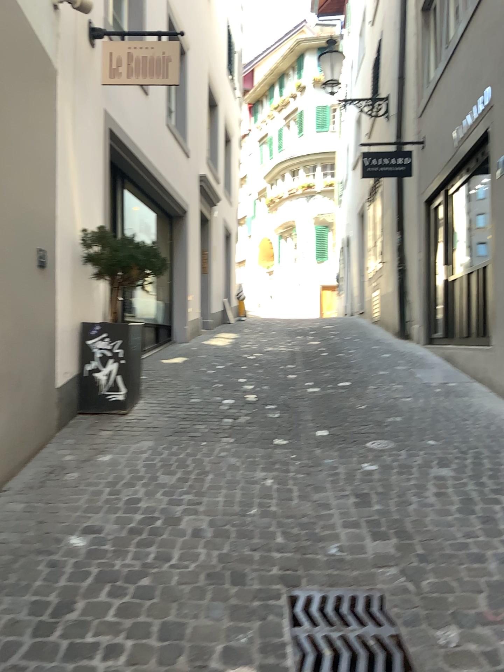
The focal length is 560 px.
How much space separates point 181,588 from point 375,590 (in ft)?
2.45

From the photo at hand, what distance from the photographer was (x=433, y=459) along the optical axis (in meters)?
3.52

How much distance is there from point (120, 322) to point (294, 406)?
1.67 m

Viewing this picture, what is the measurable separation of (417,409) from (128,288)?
8.84 feet

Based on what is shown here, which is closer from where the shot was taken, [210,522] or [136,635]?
[136,635]

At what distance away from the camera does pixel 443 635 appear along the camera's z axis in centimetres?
189

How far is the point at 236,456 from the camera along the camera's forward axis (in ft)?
11.9

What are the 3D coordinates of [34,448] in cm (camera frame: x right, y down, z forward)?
(-140, 74, 359)

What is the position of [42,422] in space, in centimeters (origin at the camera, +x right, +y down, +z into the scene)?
(-142, 60, 377)

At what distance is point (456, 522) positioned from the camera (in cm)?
267

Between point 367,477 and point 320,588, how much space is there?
1178 millimetres

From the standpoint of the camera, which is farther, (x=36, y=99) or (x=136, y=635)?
(x=36, y=99)

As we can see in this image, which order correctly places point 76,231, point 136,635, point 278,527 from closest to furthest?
point 136,635, point 278,527, point 76,231

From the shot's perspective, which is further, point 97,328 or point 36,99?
point 97,328

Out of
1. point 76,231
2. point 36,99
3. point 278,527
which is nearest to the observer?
point 278,527

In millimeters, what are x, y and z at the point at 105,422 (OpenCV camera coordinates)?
(-1167, 698, 4414)

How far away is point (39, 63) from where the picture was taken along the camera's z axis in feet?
12.0

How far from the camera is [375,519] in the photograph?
2736 millimetres

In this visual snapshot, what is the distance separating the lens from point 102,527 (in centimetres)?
263

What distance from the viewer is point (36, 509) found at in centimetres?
282

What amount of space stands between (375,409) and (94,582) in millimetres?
3101

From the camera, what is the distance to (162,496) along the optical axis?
299 centimetres

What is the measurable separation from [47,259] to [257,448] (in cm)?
196
